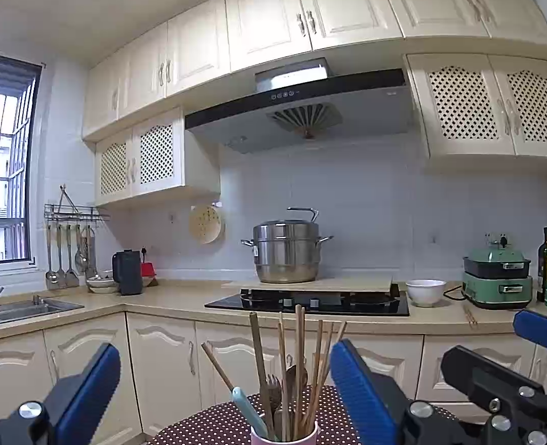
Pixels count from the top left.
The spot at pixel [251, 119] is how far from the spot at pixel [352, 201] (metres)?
0.60 metres
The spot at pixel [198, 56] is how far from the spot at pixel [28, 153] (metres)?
1.13 metres
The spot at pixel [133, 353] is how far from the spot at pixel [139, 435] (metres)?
0.47 metres
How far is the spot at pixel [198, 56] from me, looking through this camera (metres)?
1.32 metres
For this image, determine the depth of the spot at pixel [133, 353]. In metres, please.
1.22 metres
